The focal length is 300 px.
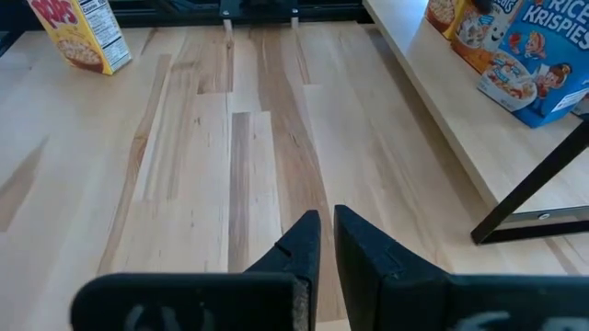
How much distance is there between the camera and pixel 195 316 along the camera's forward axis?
0.036 m

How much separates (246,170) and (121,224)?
11.7 cm

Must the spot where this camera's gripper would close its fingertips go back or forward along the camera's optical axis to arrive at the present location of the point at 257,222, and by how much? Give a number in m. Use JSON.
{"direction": "forward", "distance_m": 0.149}

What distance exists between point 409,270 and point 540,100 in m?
0.290

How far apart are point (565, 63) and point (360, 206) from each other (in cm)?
20.2

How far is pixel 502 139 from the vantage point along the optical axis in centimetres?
26.7

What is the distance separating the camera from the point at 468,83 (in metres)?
0.320

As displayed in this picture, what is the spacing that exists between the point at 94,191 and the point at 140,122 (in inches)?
3.75

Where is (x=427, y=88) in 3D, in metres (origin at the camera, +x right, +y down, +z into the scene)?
(0.135, -0.081, 0.313)

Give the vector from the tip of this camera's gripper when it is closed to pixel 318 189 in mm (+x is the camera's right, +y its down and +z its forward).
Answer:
(8, 4, 172)

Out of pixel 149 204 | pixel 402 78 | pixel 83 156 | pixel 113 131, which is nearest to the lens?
pixel 149 204

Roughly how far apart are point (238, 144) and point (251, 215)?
0.287 feet

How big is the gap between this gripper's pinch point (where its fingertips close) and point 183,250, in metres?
0.173

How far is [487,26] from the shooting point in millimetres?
306

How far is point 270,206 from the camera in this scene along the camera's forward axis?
268mm

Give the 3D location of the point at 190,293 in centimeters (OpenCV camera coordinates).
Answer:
(-1.3, 1.5, 3.5)

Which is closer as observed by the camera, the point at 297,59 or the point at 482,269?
the point at 482,269

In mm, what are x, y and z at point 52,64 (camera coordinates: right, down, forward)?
(-334, -137, 399)

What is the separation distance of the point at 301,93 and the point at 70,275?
291 millimetres

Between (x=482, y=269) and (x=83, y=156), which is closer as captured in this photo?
(x=482, y=269)

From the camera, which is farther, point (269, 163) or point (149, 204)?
point (269, 163)

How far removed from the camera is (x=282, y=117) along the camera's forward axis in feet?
1.130

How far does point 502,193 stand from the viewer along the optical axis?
0.747 feet

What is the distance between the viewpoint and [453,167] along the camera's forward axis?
0.303 meters

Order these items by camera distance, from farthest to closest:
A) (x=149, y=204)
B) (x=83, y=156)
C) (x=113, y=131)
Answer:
(x=113, y=131) > (x=83, y=156) > (x=149, y=204)

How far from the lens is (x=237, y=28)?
0.477 metres

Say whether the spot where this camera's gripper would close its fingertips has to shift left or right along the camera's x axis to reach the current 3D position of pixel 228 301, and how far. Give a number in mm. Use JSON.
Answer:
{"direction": "left", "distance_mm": 19}
